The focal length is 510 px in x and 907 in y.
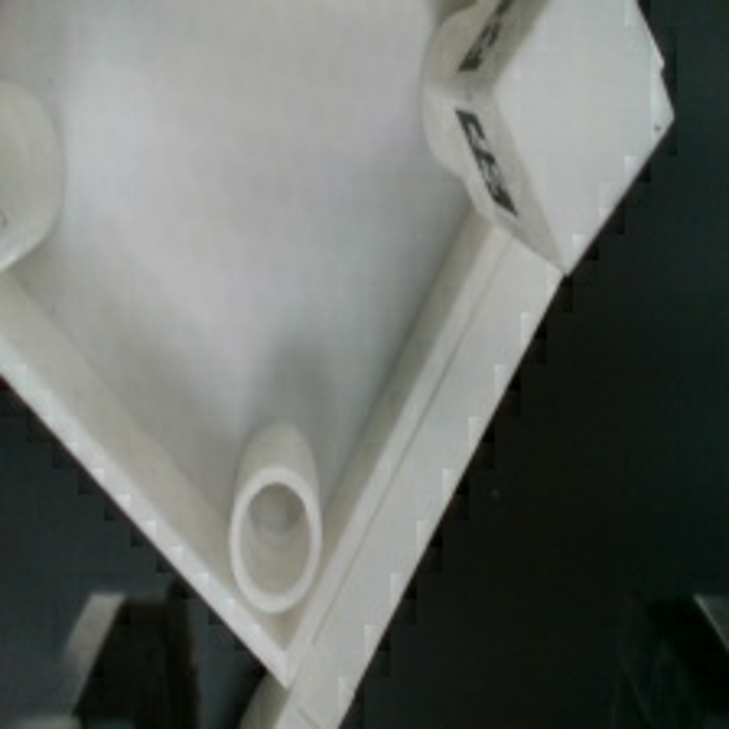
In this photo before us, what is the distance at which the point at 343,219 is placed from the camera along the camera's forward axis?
0.200 meters

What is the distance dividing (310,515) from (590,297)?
13.0 centimetres

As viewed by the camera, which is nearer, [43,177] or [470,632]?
[43,177]

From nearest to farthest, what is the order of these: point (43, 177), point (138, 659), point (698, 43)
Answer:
point (138, 659) → point (43, 177) → point (698, 43)

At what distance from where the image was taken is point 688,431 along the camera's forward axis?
23.8 cm

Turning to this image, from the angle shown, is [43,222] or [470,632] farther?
[470,632]

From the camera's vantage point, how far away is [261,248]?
0.198m

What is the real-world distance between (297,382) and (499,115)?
11.6 centimetres

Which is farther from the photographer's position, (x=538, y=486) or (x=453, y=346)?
(x=538, y=486)

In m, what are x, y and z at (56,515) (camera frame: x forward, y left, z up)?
(0.205, 0.124, -0.035)

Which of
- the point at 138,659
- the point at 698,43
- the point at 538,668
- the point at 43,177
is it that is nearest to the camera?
the point at 138,659

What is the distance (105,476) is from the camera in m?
0.176

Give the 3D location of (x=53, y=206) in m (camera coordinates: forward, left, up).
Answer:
(0.180, 0.110, 0.030)

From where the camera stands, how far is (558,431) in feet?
0.751

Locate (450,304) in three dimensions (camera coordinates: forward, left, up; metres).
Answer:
(0.187, -0.030, 0.011)

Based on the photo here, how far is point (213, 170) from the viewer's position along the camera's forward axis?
191mm

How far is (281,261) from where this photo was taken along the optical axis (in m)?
0.200

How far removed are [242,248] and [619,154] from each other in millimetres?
133

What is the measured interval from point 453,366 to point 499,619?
9.1cm

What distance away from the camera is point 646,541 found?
0.802 feet

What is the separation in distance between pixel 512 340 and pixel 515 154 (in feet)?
0.259

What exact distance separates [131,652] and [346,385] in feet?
0.469

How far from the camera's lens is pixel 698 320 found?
0.230 metres
